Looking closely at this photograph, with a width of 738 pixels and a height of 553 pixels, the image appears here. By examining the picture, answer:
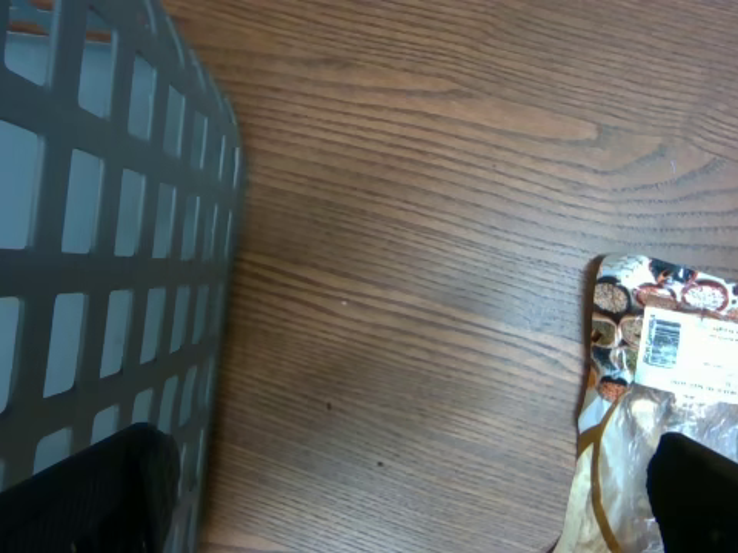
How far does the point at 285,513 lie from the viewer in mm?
300

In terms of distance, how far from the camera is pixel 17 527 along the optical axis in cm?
6.4

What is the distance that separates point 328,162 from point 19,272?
0.654 ft

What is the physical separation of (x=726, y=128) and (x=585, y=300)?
0.126 metres

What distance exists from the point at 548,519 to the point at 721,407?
0.114m

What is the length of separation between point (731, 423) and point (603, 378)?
0.200ft

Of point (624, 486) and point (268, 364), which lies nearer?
point (624, 486)

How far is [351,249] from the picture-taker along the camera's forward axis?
295 millimetres

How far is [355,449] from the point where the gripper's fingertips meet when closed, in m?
0.211

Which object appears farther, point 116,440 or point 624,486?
point 624,486

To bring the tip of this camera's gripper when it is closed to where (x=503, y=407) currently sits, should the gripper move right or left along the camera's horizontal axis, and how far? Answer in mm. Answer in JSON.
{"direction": "right", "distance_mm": 71}

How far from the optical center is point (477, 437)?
284 mm

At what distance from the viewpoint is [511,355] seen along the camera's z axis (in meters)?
0.282

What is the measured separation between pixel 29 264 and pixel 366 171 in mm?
199

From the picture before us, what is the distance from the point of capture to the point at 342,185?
0.973 ft

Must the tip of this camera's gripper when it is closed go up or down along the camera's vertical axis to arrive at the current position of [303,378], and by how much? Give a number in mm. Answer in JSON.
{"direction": "down", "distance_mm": 26}

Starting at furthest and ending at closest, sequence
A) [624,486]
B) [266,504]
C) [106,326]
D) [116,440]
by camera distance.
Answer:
1. [266,504]
2. [624,486]
3. [106,326]
4. [116,440]

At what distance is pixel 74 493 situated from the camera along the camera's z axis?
7.4 cm

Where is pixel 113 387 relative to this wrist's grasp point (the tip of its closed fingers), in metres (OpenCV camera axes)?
(-0.087, 0.001, 0.068)

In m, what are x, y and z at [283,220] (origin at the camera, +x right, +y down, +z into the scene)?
(-0.050, -0.033, 0.301)

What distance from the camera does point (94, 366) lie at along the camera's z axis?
151mm

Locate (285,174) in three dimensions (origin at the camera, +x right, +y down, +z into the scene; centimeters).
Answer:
(-4.9, -6.1, 30.2)

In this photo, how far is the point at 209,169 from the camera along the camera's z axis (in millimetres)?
236

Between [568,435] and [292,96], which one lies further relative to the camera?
[292,96]

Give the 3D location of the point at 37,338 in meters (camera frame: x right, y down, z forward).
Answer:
(-0.079, 0.015, 0.125)

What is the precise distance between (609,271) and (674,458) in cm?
19.4

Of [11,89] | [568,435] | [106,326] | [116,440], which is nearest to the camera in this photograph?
[116,440]
